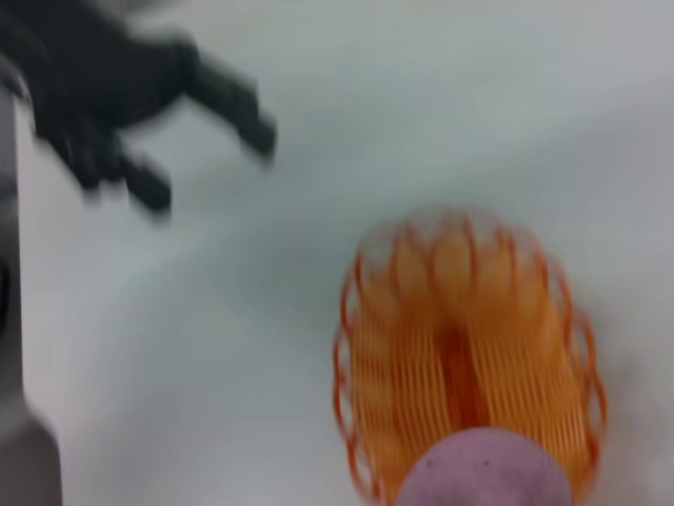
- Please report the distance between the lens and the point at 593,288.
- about 39.6 centimeters
- For this image, determine the depth of the point at 480,119.
- about 51.4 centimeters
- From the camera, how far is the point at 554,16?
- about 56.5 centimeters
- When you look at this picture and think about how far things are from the camera, which would you say is nearer, the point at 272,393 or the point at 473,83?
- the point at 272,393
- The point at 108,327 — depth?
- about 49.5 centimeters
- i need the depth for the point at 497,180
- about 47.1 centimeters
- Tell me the distance between the point at 554,16 and the point at 480,119.
- about 13.5 centimeters
